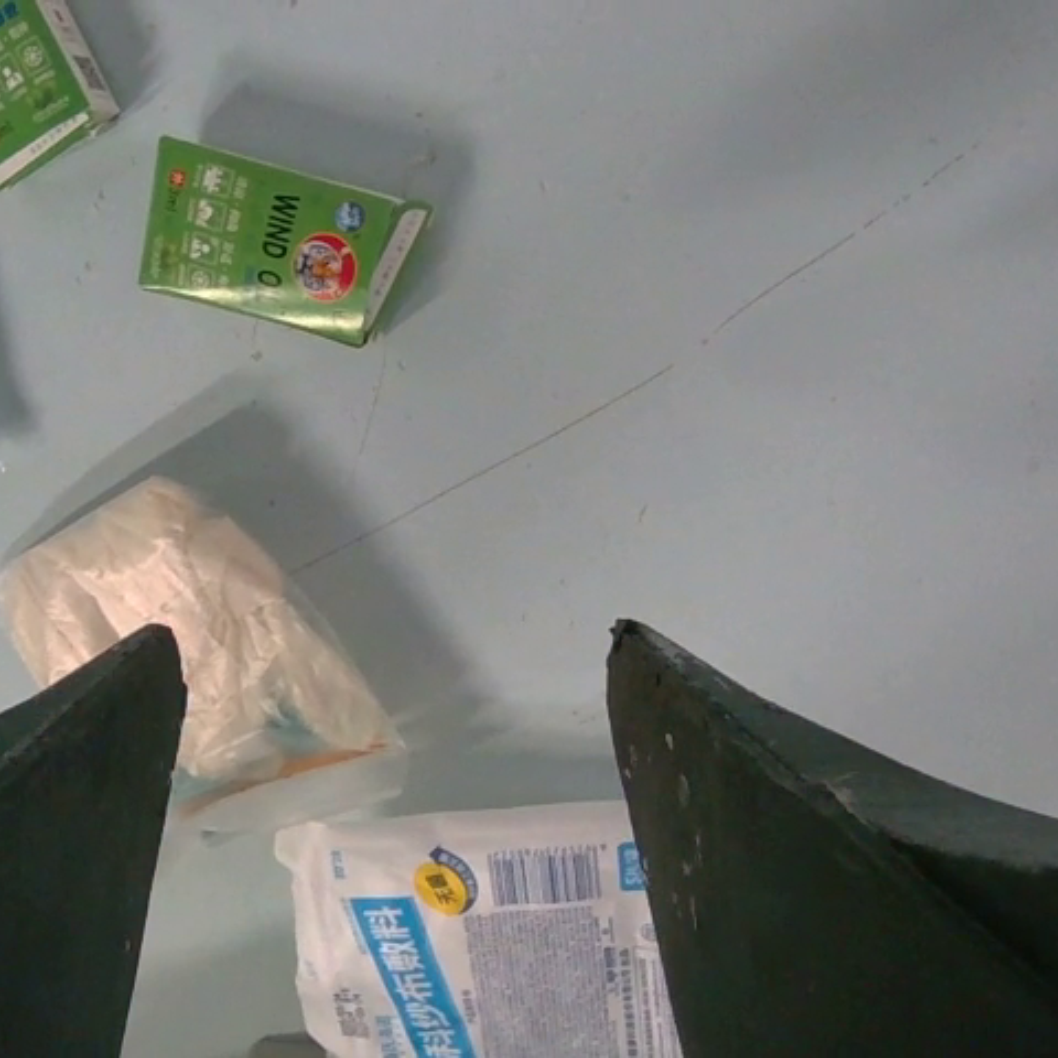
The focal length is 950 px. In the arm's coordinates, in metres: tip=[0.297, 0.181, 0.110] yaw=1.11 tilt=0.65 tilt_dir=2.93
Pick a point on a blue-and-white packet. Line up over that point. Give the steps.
Blue-and-white packet: pixel (490, 937)
Where the gripper would land: (467, 502)
Offset right in the picture ≈ 0.010 m
Offset up in the picture ≈ -0.113 m
Picture right, in the arm's axes = (cos(yaw), sin(yaw)) = (cos(1.11), sin(1.11)) = (0.445, 0.896)
Picture up, in the arm's axes = (-sin(yaw), cos(yaw)) = (-0.896, 0.445)
Move = offset right · picture right + offset up · picture up = 0.010 · (0.445, 0.896) + (-0.113) · (-0.896, 0.445) = (0.106, -0.041) m
Target = tip + move = (0.297, 0.181) + (0.106, -0.041) = (0.403, 0.140) m
Distance to move = √(0.106² + (-0.041)²) = 0.114 m
Lined up to begin with (within 0.02 m)? 0.114 ≥ 0.02, so no
